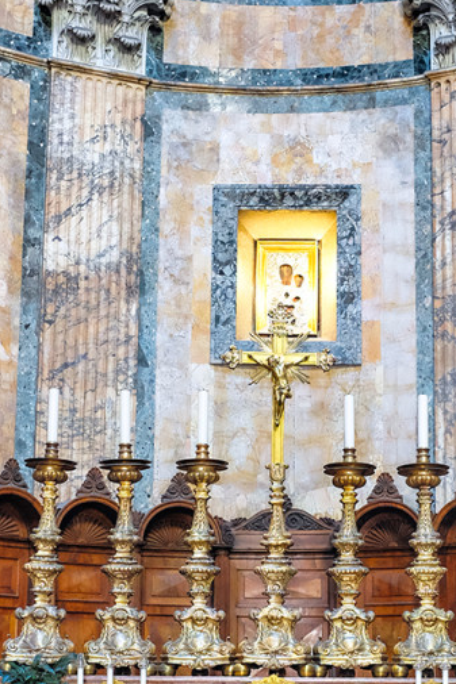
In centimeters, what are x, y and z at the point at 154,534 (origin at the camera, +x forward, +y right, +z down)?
(1395, -68, 179)

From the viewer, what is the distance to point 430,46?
50.6 feet

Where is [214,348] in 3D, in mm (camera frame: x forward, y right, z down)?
(14996, -132, 63)

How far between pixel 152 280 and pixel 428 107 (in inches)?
131

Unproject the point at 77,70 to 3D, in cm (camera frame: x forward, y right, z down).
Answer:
(1514, -148, -269)

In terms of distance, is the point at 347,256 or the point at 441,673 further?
the point at 347,256

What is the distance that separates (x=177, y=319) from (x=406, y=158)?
2850 mm

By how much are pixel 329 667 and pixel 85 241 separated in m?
6.52

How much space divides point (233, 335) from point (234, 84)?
266 centimetres

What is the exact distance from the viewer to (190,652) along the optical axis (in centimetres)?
932

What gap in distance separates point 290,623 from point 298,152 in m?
7.26

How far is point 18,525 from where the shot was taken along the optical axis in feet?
44.2

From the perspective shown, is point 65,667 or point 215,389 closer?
point 65,667

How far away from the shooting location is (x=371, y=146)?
50.6 ft

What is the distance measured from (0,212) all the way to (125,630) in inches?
242

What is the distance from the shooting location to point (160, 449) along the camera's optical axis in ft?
47.9

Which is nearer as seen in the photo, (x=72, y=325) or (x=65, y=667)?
(x=65, y=667)

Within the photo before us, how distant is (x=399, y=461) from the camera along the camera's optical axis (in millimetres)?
14471

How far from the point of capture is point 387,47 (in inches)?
617

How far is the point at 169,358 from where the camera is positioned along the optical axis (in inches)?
586

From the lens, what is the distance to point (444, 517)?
44.4 feet
